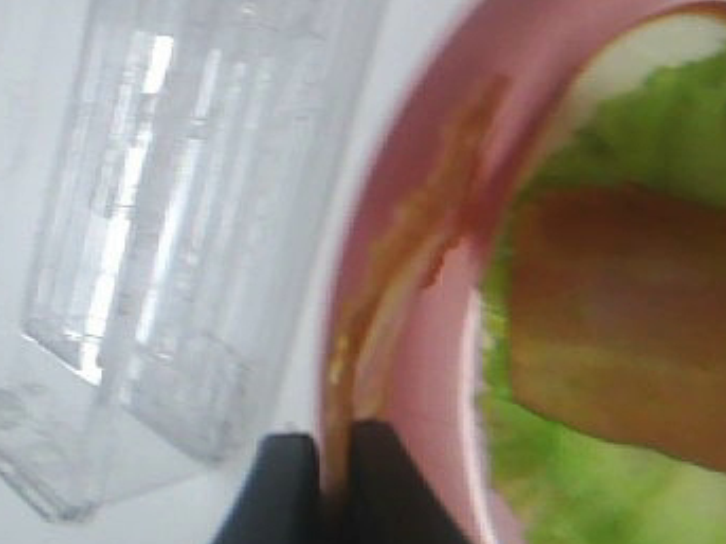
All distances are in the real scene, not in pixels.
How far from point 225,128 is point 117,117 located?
55mm

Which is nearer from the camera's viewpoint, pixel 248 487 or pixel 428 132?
pixel 248 487

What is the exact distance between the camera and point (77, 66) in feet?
1.16

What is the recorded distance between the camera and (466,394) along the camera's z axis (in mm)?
230

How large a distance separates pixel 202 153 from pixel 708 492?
0.589 feet

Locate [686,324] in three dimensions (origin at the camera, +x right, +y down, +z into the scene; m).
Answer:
(0.053, 0.009, 0.179)

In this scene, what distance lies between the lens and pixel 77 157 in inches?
13.82

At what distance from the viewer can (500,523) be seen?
22.4cm

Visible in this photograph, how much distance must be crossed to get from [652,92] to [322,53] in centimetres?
11.1

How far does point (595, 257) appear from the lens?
0.624 ft

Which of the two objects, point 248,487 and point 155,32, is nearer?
point 248,487

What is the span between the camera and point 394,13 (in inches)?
10.32

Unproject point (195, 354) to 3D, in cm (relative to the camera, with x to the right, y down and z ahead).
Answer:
(-4.9, 2.4, 30.6)

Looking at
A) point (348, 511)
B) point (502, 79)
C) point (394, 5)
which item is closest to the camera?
point (348, 511)

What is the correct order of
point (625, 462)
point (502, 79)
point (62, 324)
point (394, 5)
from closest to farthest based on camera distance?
point (625, 462) → point (502, 79) → point (394, 5) → point (62, 324)

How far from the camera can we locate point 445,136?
0.22 metres

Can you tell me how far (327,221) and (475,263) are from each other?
0.06 metres

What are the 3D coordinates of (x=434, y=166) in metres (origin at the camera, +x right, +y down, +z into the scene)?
(0.015, -0.023, 0.227)

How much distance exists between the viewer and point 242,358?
29.4 centimetres

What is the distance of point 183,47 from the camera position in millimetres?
308

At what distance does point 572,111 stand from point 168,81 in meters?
0.15
